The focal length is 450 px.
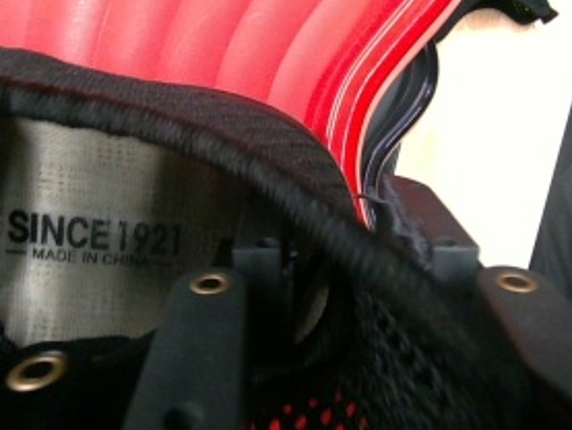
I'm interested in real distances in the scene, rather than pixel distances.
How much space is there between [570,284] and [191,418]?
547mm

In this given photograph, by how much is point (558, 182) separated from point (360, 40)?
43.5 centimetres

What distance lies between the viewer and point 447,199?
448mm

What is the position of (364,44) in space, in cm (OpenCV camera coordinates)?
(2.9, -6.3, 16.4)

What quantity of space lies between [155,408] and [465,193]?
43.8cm

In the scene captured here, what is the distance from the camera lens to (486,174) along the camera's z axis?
438 millimetres

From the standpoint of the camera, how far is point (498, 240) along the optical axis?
43.7 centimetres

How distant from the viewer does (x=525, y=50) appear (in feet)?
1.396

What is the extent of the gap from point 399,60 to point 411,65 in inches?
8.71

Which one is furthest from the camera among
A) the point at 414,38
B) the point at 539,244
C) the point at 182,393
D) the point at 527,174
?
the point at 539,244

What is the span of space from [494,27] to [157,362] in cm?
47.7

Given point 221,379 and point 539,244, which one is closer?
point 221,379

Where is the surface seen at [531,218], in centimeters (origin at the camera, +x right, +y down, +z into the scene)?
(24.1, 0.3, 42.9)

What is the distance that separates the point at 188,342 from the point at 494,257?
43.5cm

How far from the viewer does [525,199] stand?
1.410ft

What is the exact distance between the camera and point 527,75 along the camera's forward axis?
425 mm

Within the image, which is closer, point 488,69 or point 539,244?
point 488,69

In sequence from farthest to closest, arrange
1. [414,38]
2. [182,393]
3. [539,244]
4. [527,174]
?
[539,244] > [527,174] > [414,38] > [182,393]

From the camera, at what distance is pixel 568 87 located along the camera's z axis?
41.7 centimetres

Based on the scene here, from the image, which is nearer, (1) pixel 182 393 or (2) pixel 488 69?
(1) pixel 182 393

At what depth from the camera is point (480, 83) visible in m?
0.436

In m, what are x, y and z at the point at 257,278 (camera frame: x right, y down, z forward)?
(-0.006, 0.012, 0.089)

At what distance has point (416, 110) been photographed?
1.167 ft
